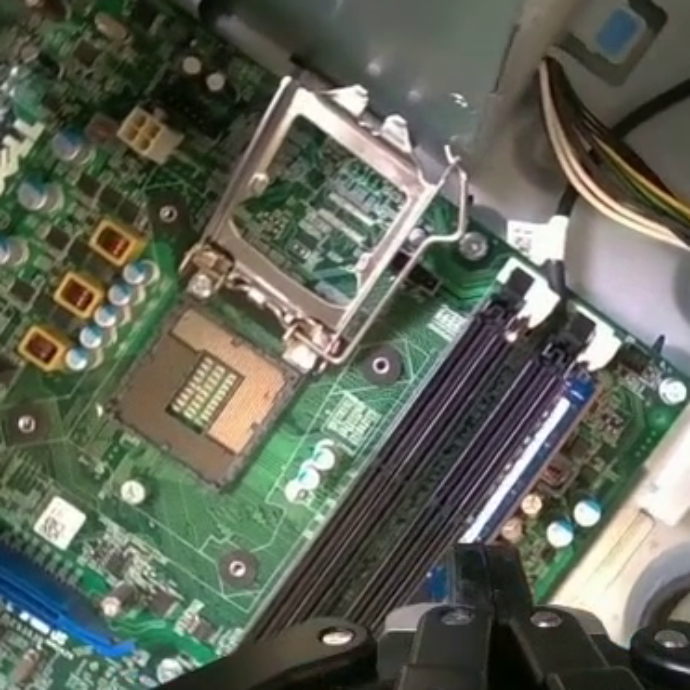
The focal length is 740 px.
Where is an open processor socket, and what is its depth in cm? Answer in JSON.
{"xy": [211, 402], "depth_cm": 21.4}
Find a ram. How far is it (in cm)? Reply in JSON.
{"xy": [521, 465], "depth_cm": 19.0}
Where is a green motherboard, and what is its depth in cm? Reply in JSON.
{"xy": [60, 473], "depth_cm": 21.6}
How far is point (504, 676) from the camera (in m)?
0.120
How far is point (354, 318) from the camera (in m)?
0.211
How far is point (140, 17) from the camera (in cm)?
20.4
